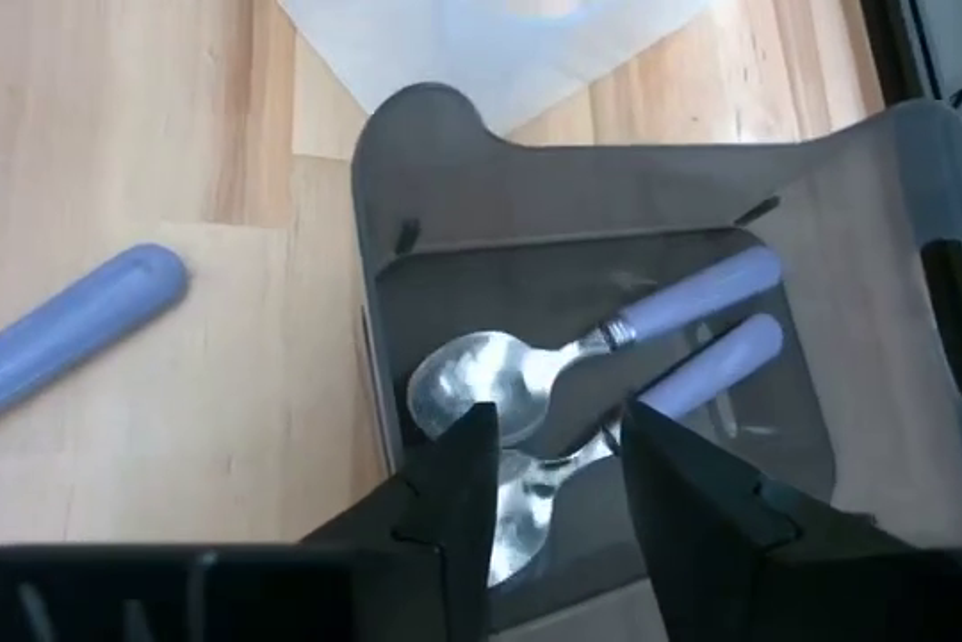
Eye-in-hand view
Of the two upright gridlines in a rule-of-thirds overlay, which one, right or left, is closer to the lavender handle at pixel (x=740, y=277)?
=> right
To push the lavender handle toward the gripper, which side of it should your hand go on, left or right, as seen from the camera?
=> right
